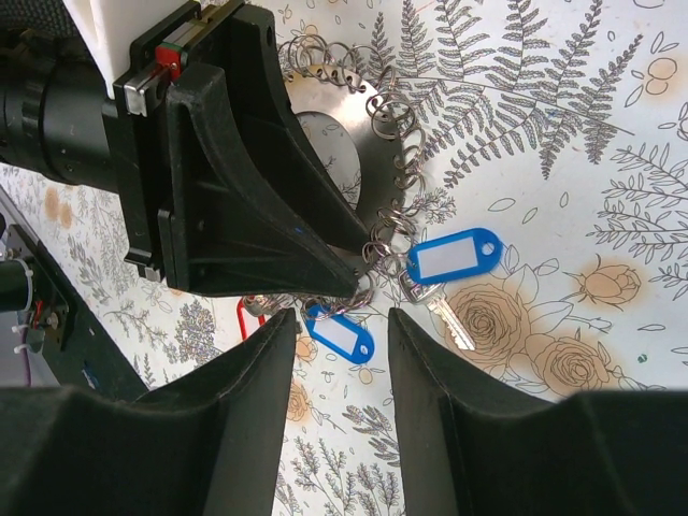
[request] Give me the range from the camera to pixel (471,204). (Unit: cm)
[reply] approximately 20.3 centimetres
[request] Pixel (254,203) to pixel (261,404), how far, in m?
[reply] approximately 0.087 metres
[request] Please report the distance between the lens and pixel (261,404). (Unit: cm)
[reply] approximately 9.1 centimetres
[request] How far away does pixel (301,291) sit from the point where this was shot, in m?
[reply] approximately 0.206 metres
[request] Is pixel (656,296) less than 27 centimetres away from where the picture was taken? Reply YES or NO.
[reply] YES
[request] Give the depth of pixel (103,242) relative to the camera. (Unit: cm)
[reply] approximately 41.9 centimetres
